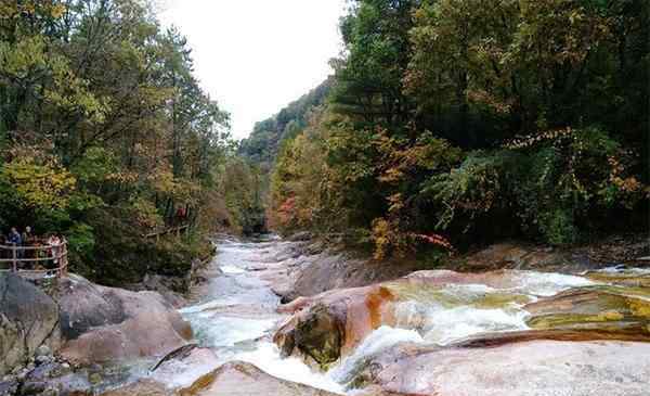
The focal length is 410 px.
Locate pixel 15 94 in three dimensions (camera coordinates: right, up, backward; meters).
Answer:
(-11.17, 3.72, -14.89)

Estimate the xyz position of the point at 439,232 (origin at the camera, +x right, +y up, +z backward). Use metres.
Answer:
(4.37, -1.33, -15.79)

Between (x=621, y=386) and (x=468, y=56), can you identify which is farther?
(x=468, y=56)

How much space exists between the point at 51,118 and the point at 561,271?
18398mm

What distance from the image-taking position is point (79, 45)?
605 inches

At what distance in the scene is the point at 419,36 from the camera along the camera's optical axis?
1352 cm

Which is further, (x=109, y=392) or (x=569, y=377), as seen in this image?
(x=109, y=392)

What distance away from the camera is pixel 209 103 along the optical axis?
2759 cm

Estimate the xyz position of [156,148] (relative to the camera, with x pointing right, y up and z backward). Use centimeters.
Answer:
(-882, 261, -2159)

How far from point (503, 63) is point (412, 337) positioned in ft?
28.6

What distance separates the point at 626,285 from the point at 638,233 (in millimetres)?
4204

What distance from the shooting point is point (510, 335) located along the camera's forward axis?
5668 millimetres

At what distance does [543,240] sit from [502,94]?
496 cm

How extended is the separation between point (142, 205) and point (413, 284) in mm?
13542

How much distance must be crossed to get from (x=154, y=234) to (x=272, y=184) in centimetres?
2873

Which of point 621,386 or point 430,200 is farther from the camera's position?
point 430,200

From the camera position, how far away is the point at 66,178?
13.3 metres

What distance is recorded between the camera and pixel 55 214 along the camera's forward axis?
14.2m

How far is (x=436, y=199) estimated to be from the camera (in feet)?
45.5

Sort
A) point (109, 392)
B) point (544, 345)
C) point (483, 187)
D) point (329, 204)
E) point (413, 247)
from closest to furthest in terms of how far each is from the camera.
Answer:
1. point (544, 345)
2. point (109, 392)
3. point (483, 187)
4. point (413, 247)
5. point (329, 204)

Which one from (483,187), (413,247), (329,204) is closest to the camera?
(483,187)

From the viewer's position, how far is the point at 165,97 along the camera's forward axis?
55.6 ft

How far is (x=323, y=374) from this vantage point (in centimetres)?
755
